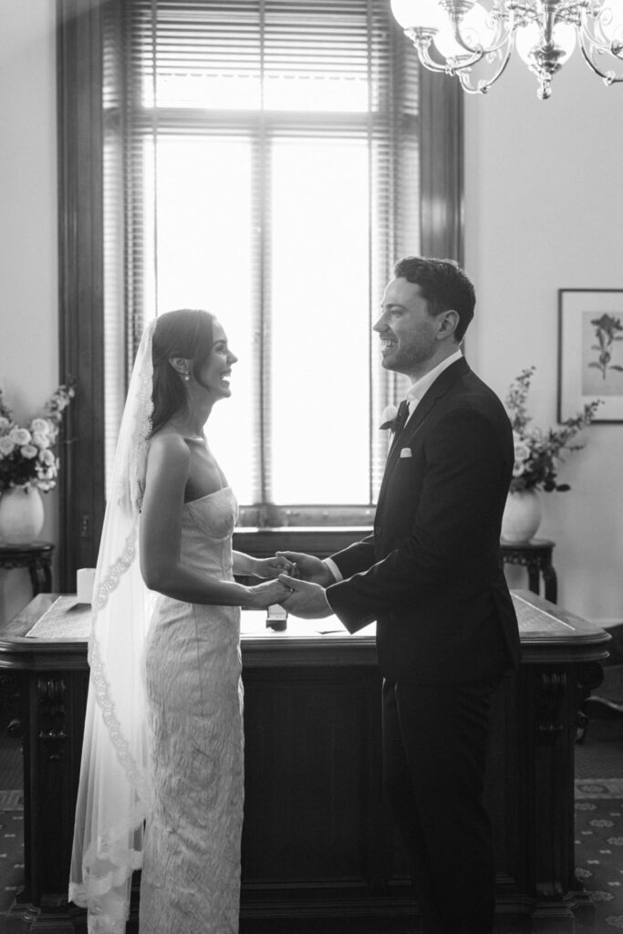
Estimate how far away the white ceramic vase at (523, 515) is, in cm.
536.3
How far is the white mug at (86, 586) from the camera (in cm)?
344.3
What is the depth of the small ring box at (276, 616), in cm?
314.9
